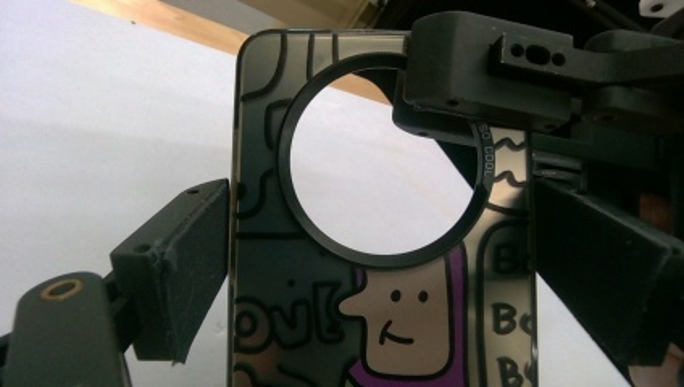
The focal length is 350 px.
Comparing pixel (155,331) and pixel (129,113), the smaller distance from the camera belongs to pixel (155,331).
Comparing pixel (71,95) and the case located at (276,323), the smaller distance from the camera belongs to the case located at (276,323).
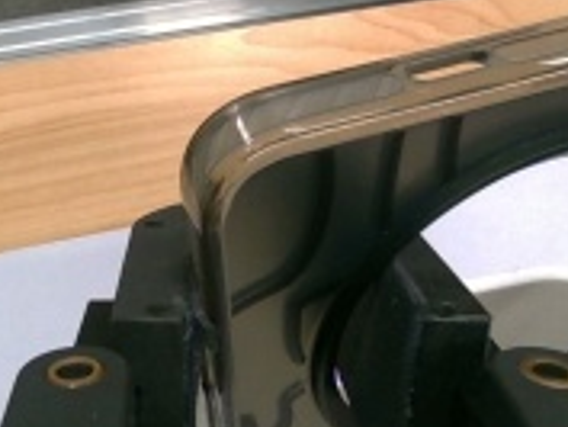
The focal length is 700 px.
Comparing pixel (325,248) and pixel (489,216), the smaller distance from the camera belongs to pixel (325,248).
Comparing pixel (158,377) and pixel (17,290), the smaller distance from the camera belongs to pixel (158,377).
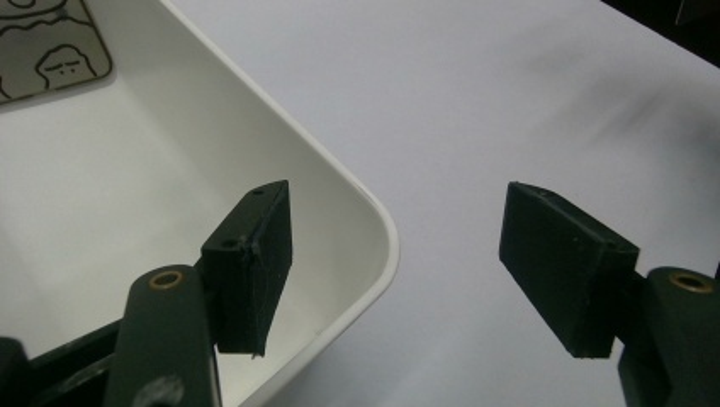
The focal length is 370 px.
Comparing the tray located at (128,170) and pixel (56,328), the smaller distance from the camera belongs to pixel (56,328).
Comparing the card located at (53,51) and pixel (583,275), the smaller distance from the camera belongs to pixel (583,275).
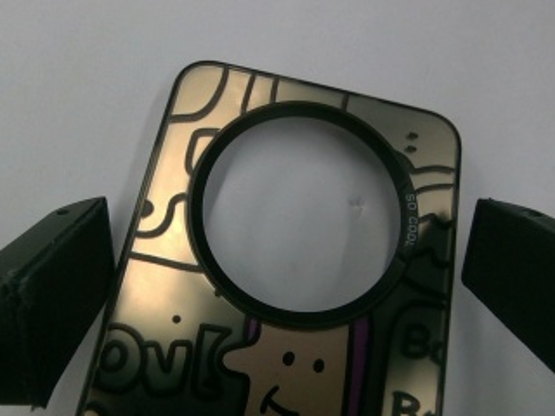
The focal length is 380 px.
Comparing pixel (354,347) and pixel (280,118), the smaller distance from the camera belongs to pixel (354,347).
